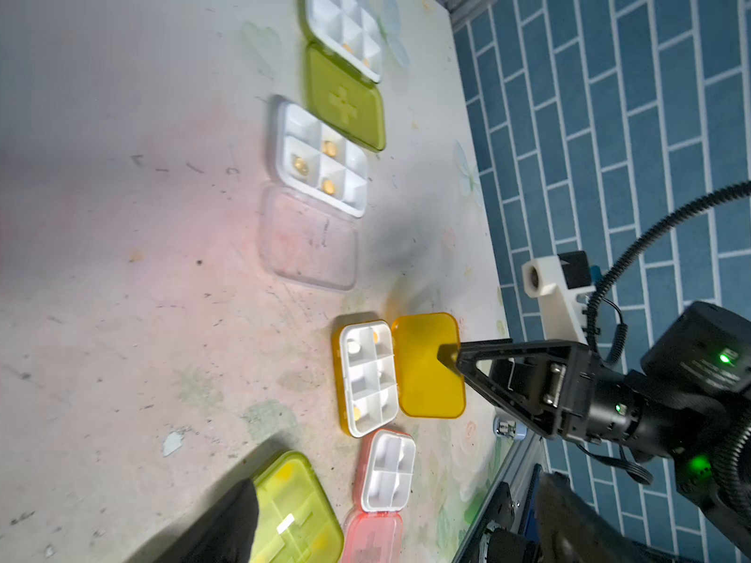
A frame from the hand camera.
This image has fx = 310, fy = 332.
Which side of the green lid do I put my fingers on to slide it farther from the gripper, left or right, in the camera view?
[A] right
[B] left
A
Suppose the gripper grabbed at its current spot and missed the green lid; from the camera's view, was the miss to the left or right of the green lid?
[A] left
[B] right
B
